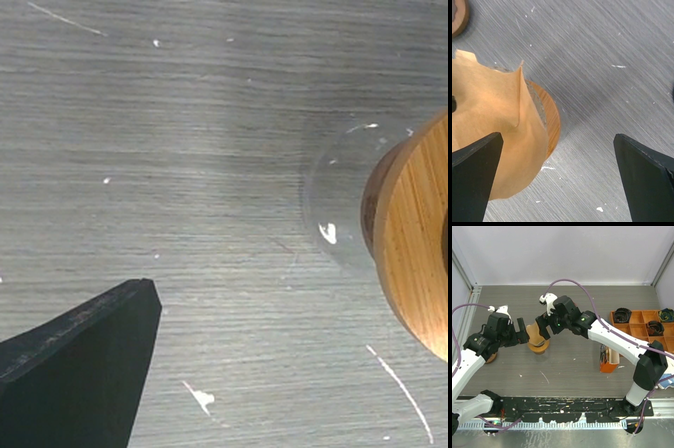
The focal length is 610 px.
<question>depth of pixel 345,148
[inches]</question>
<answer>about 13.0 in</answer>
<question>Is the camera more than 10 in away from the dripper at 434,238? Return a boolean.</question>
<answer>false</answer>
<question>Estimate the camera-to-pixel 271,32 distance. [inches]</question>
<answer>about 12.5 in</answer>
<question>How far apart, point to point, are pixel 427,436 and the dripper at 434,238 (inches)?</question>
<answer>about 8.6 in</answer>
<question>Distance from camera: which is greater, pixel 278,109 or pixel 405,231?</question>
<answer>pixel 278,109</answer>
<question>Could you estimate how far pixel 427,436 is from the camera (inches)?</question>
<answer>about 14.1 in</answer>
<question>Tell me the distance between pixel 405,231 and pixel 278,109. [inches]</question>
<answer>about 6.0 in</answer>
